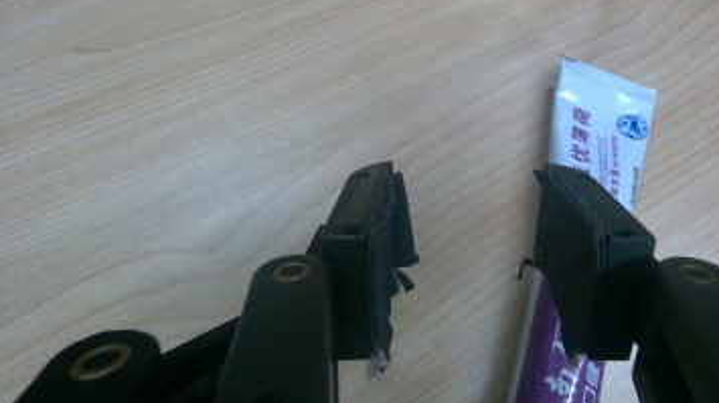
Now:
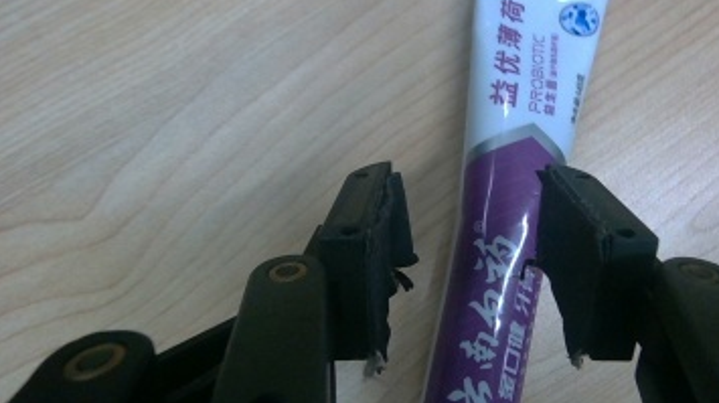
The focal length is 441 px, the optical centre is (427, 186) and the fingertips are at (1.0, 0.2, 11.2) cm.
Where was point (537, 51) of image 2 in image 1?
[602, 147]
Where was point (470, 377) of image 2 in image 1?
out of view
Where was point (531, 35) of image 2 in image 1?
[596, 135]
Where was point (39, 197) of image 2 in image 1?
[184, 230]
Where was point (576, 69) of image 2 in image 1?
[632, 163]
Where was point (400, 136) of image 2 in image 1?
[486, 206]
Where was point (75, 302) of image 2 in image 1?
[197, 324]
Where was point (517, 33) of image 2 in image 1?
[586, 133]
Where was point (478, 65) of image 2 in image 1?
[557, 153]
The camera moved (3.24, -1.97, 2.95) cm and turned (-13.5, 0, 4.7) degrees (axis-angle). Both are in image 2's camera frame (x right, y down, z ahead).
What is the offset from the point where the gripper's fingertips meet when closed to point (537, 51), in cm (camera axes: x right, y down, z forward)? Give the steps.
Match in image 1: (602, 147)
Lens distortion: small
With the camera's turn undone = (602, 147) rotated by (13.5, 0, -4.7) degrees = (603, 23)
Disparity in x = 603 - 537 = 66 px
Pixels from centre = 603 - 427 = 176 px
Depth = (focal length * move right - pixels from centre * move ahead) / disparity = (441 * 3.24 - 176 * 2.95) / 66 = (1428.84 - 519.2) / 66 = 909.64 / 66 = 13.8 cm
Right of the camera = (x - centre x) * depth / focal length = (537 - 427) * 13.8 / 441 = 3.4 cm
Down from the camera = (y - centre y) * depth / focal length = (51 - 186) * 13.8 / 441 = -4.2 cm
Offset = (right, down, depth) - fingertips = (3.4, -4.2, 13.8) - (1.0, 0.2, 11.2) = (2.4, -4.4, 2.6) cm
If I closed now, would that point be between the fingertips? no
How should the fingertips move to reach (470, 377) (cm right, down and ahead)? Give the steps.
Match in image 1: out of view, so can't triangulate
Estimated depth: about 12.1 cm
Right of the camera = (x - centre x) * depth / focal length = (470 - 427) * 12.1 / 441 = 1.2 cm
Down from the camera = (y - centre y) * depth / focal length = (377 - 186) * 12.1 / 441 = 5.2 cm
Offset = (right, down, depth) - fingertips = (1.2, 5.2, 12.1) - (1.0, 0.2, 11.2) = (0.2, 5.0, 0.9) cm
If I closed now, would that point be between the fingertips? no
